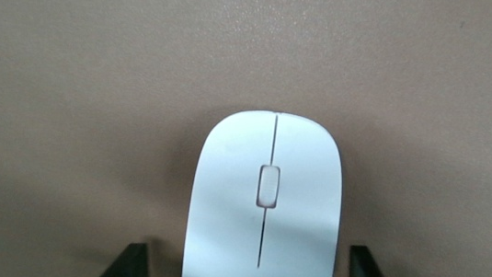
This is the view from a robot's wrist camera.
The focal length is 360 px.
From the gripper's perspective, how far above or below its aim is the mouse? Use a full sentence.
Seen from the wrist camera, the mouse sits off the gripper axis vertically, at 1.0 inches up.
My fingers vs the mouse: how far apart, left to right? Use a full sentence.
For the fingers to line up with the mouse, the hand should shift 0.3 inches right.
